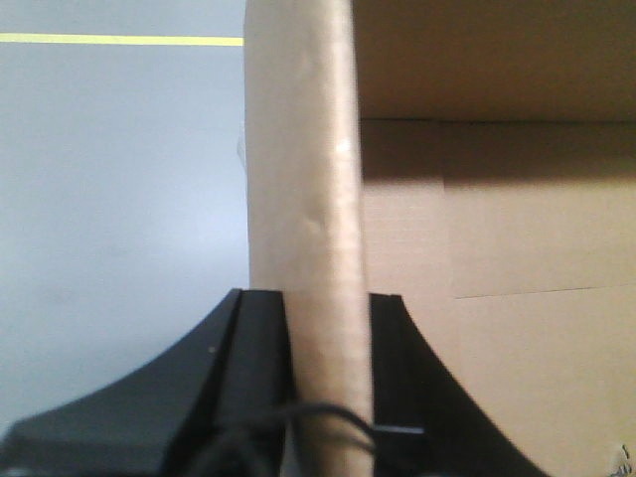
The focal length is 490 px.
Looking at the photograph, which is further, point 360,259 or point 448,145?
point 448,145

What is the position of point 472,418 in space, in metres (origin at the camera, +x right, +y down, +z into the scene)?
(0.025, 0.030, 0.073)

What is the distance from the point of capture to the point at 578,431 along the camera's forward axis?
0.33m

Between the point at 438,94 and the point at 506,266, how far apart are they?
5.13 inches

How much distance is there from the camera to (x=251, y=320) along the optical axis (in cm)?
9.8

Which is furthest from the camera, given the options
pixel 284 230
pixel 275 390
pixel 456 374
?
pixel 456 374

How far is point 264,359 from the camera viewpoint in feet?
0.28

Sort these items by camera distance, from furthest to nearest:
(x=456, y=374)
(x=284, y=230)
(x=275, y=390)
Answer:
(x=456, y=374) → (x=284, y=230) → (x=275, y=390)

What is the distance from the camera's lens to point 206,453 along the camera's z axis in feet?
0.22

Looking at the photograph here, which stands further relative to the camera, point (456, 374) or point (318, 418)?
point (456, 374)

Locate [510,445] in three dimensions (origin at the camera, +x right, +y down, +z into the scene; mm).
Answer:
(28, 32, 68)

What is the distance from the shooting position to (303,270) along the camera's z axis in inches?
3.78

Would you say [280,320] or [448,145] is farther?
[448,145]

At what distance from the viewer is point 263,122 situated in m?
0.14

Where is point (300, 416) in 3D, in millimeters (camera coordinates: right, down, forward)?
(-1, 37, 91)

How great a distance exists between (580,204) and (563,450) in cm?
17.3

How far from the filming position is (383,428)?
6.9cm

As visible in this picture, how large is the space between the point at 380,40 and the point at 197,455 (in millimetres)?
192

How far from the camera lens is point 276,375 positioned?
0.274 feet

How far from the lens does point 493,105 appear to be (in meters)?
0.33

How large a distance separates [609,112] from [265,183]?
1.082 ft

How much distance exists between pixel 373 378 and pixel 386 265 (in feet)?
0.81

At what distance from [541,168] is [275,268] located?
0.31 meters
